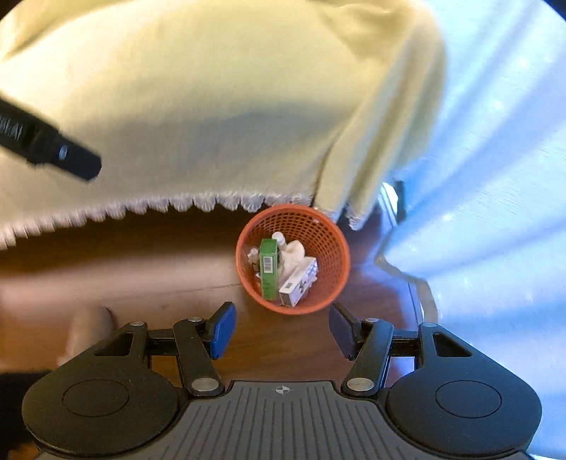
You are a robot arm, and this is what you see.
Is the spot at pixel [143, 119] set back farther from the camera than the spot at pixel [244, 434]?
Yes.
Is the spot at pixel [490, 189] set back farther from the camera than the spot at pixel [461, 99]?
No.
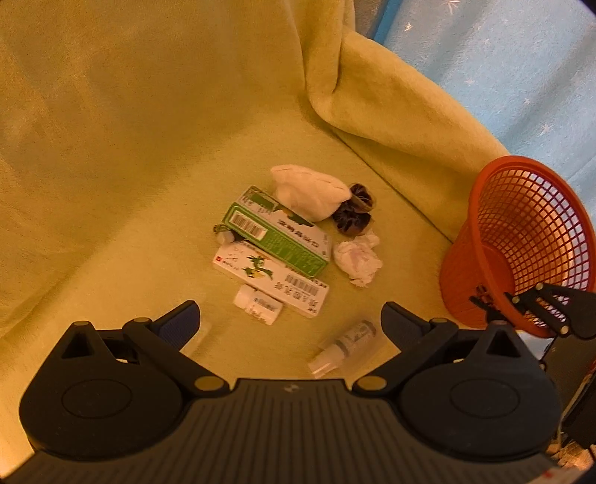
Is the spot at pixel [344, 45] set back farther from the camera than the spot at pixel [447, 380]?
Yes.
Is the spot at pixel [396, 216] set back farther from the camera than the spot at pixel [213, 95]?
Yes.
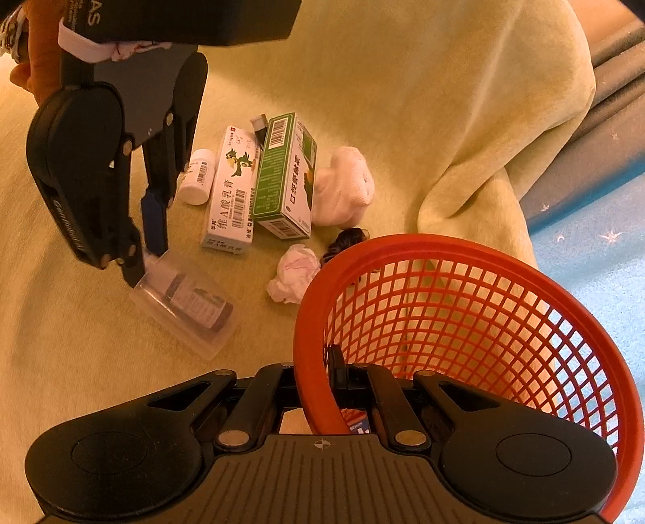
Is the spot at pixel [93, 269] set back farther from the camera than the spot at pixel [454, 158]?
No.
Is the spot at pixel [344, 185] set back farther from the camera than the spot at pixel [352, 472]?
Yes.
